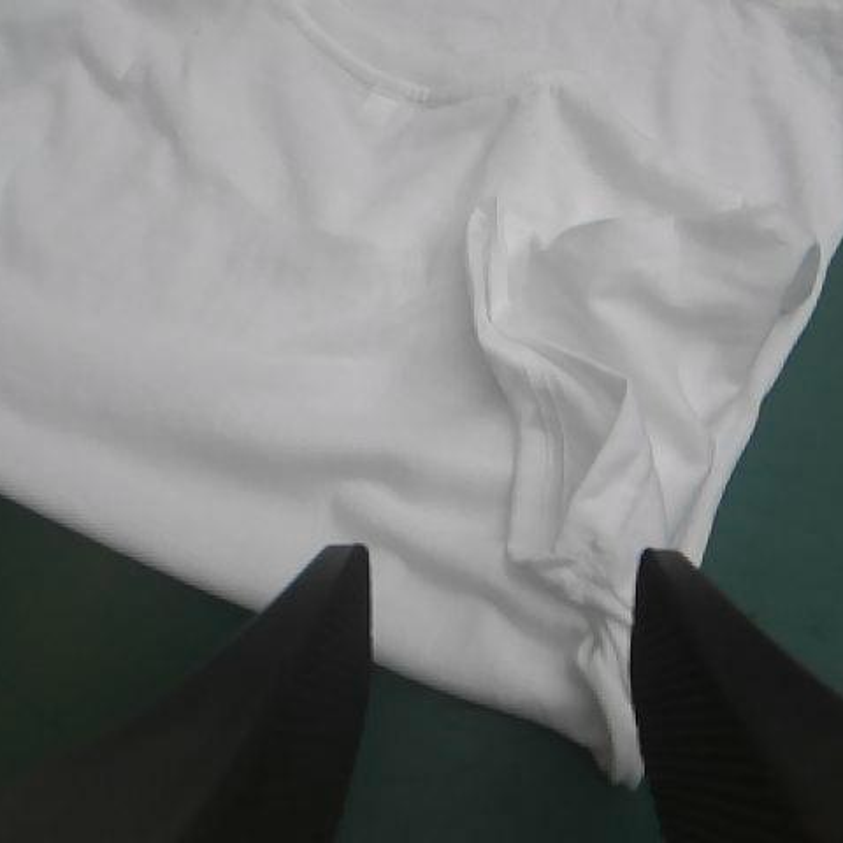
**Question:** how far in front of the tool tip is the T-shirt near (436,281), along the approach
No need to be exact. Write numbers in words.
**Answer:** twenty-three centimetres

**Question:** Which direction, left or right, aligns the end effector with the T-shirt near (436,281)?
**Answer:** left

